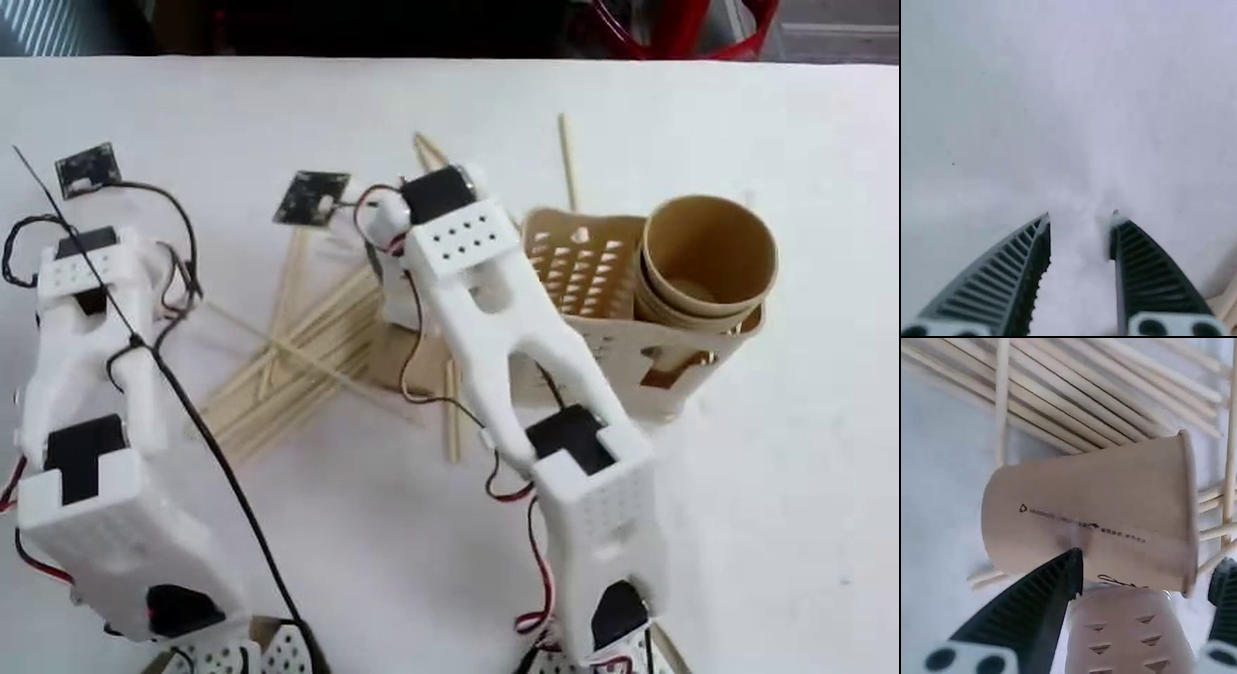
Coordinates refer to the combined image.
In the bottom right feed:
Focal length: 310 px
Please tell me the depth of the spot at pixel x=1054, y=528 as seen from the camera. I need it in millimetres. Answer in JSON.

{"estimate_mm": 140}

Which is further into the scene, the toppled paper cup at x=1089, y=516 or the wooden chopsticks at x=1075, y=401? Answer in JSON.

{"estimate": "wooden chopsticks"}

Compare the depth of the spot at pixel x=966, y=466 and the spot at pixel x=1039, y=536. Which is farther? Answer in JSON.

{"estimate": "spot at pixel x=966, y=466"}

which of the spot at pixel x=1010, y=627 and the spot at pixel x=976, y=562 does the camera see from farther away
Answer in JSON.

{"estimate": "spot at pixel x=976, y=562"}

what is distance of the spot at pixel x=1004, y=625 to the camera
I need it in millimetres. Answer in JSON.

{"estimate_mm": 90}

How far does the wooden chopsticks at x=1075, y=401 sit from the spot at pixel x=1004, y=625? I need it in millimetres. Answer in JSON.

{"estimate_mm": 120}

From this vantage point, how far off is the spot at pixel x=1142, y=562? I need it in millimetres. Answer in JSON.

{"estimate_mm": 126}

